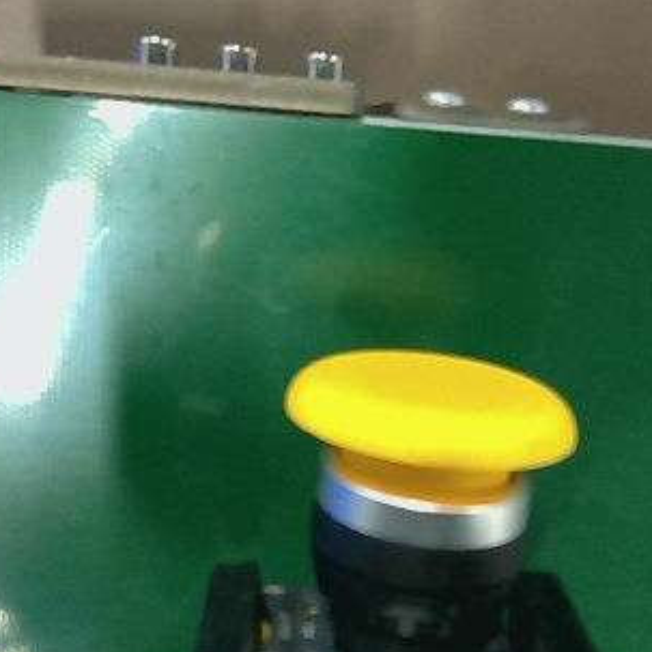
Q: What's the camera's distance to the yellow cap, in centimetres? Leave out the unit.
A: 13.3
Q: How long is the yellow cap, in centimetres? Leave out the unit.
A: 4.0
